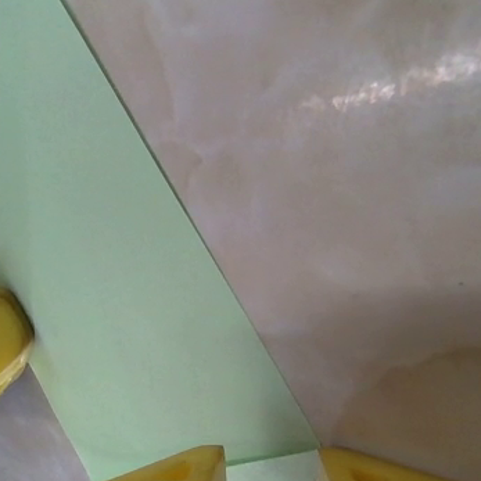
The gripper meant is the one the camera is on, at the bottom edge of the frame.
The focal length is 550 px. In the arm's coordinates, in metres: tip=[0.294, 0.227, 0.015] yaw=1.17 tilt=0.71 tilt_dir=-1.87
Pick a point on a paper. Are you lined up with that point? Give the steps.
Paper: at (151, 365)
Where the gripper would land if it went straight down: (290, 453)
Error right in the picture ≈ -0.036 m
Error up in the picture ≈ 0.001 m
Picture right, in the arm's axes = (cos(yaw), sin(yaw)) = (cos(1.17), sin(1.17)) = (0.390, 0.921)
Picture up, in the arm's axes = (-sin(yaw), cos(yaw)) = (-0.921, 0.390)
Move = error right · picture right + error up · picture up = -0.036 · (0.390, 0.921) + 0.001 · (-0.921, 0.390) = (-0.015, -0.033) m
Target = tip + move = (0.294, 0.227) + (-0.015, -0.033) = (0.279, 0.194) m
Length of the move = √((-0.015)² + (-0.033)²) = 0.036 m
Lined up (within 0.02 m)? 0.036 ≥ 0.02, so no
